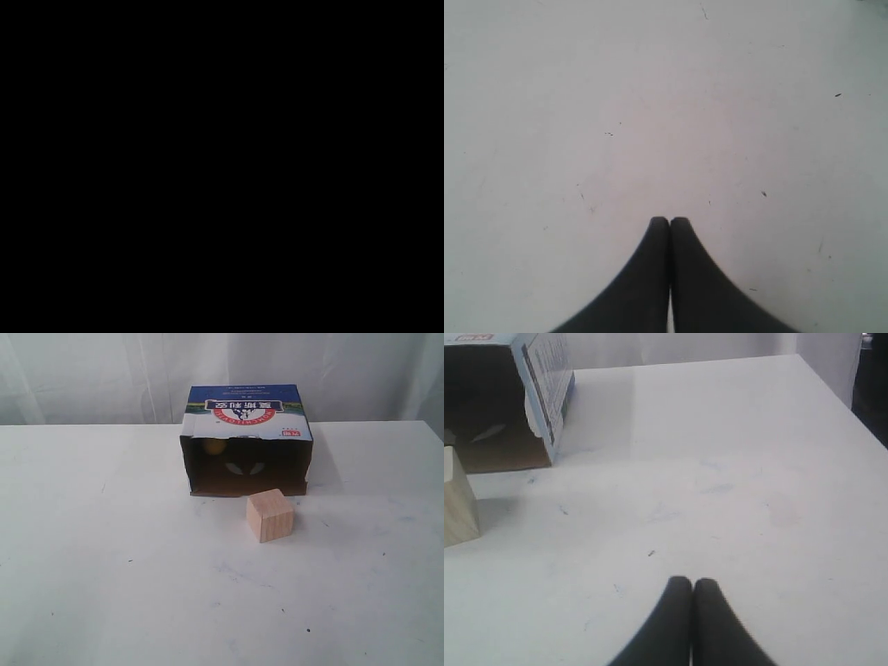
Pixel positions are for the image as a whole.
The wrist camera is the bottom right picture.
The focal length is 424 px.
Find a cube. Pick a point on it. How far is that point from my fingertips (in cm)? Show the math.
Where the fingertips would meet: at (690, 610), depth ≈ 12.0 cm
Cube: at (444, 498), depth ≈ 35.4 cm
Forward = object depth - fingertip depth = 35.4 - 12.0 = 23.4 cm
Right of the fingertips ≈ -20.4 cm
Down from the fingertips ≈ -3.2 cm
Total distance = √(forward² + right² + down²) = √(23.4² + (-20.4)² + (-3.2)²) = 31.2 cm
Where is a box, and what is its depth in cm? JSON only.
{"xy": [547, 361], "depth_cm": 48.0}
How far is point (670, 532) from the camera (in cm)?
37.3
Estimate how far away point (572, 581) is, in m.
0.335
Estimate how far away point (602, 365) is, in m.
0.831
